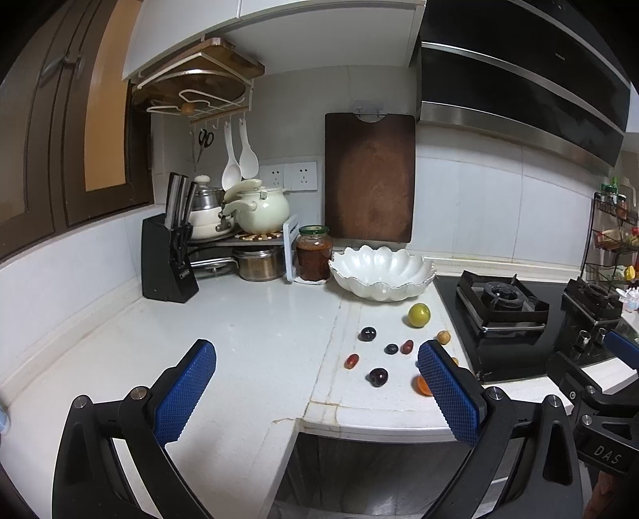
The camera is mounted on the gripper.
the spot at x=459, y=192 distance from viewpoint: 25.3 inches
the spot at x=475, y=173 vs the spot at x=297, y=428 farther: The spot at x=475, y=173
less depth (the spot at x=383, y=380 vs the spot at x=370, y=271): The spot at x=383, y=380
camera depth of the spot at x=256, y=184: 24.1 inches
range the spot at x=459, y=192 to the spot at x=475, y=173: 3.4 inches
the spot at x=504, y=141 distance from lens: 20.9 inches
